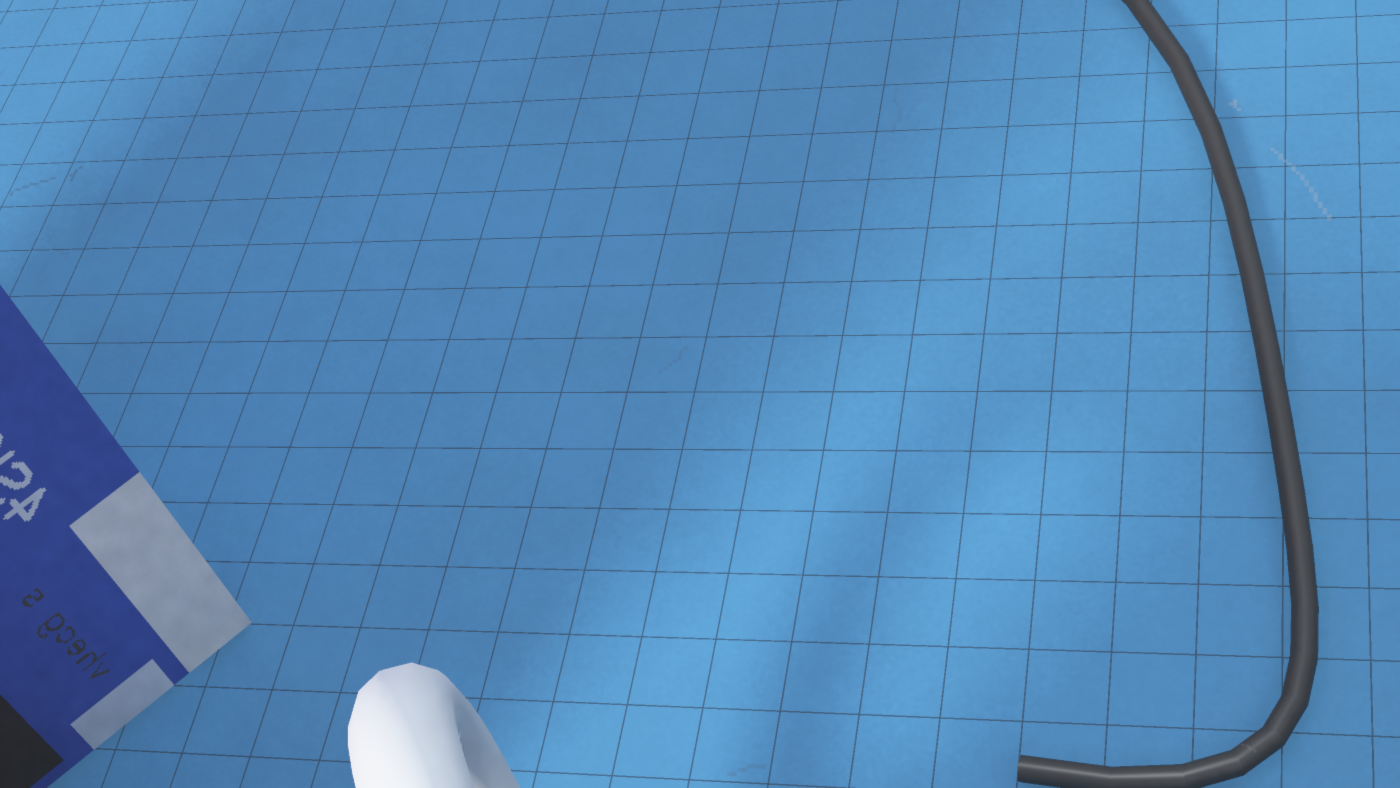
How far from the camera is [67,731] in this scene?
0.26m

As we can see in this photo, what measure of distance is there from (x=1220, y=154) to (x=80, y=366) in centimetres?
17.1

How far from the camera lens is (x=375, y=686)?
0.19 metres

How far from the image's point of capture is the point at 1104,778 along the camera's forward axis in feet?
0.76

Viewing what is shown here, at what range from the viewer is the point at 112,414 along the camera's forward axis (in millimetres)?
307

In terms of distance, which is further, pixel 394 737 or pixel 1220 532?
pixel 1220 532

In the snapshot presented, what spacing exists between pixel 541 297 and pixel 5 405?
0.09 metres

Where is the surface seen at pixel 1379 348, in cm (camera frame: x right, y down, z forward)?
(8.6, -0.6, 26.3)

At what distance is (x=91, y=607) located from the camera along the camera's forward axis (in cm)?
25.6

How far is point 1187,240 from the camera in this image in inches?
11.05

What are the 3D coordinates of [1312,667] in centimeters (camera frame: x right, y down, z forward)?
(7.0, 3.1, 23.5)

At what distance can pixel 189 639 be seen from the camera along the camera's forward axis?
0.27 m

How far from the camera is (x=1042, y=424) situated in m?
0.27

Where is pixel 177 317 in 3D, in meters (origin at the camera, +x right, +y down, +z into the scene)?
(-0.080, -0.012, 0.316)

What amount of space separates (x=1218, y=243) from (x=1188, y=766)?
0.263 ft

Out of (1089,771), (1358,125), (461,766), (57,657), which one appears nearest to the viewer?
(461,766)

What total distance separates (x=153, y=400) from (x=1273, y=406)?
160mm

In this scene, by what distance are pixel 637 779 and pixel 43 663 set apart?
0.07 meters

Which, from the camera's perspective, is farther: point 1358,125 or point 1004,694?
point 1358,125

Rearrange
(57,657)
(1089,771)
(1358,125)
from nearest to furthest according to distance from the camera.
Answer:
(1089,771) → (57,657) → (1358,125)

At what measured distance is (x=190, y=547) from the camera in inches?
10.28

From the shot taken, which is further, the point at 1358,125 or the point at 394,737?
the point at 1358,125
